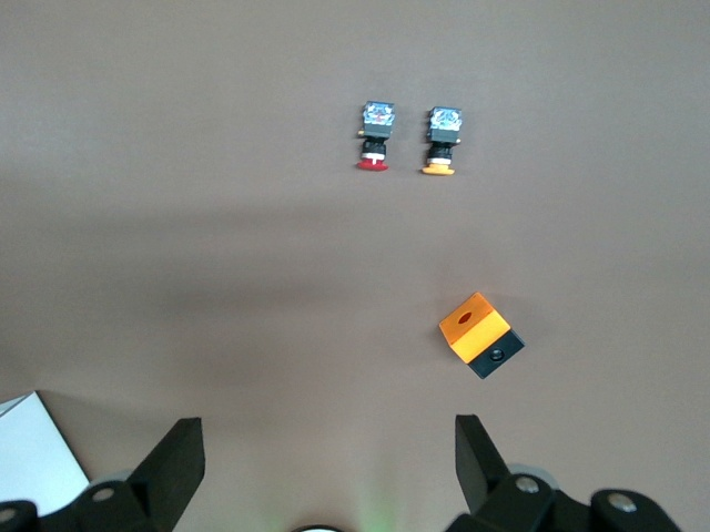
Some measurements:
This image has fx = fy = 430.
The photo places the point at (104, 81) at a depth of 51 centimetres.
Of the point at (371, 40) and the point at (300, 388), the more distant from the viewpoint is the point at (300, 388).
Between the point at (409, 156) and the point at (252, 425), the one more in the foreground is the point at (409, 156).
